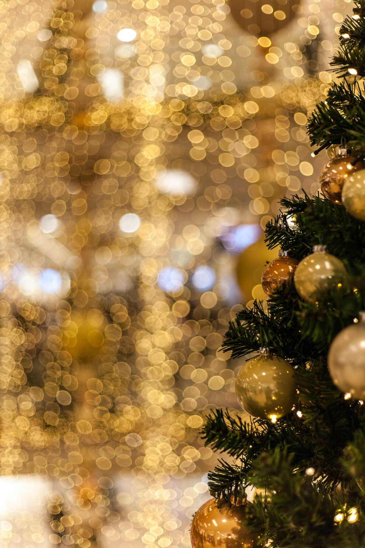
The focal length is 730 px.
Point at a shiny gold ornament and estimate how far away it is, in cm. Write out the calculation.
Position in the image: (266, 386)
Edges: (262, 348), (273, 422)
Size in pixels = √((273 - 262)² + (422 - 348)²) = 75 px
True size ≈ 9.5 cm
Distance from the camera = focal length · true size / size in pixels = 730 · 9.5 / 75 = 92.5 cm
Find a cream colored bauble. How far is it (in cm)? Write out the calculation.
Position in the image: (318, 274)
Edges: (299, 295), (334, 256)
Size in pixels = √((334 - 299)² + (295 - 256)²) = 52 px
True size ≈ 6.1 cm
Distance from the camera = focal length · true size / size in pixels = 730 · 6.1 / 52 = 85.6 cm
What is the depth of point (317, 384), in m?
0.869
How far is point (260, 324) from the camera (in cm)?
96.5
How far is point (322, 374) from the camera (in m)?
0.869
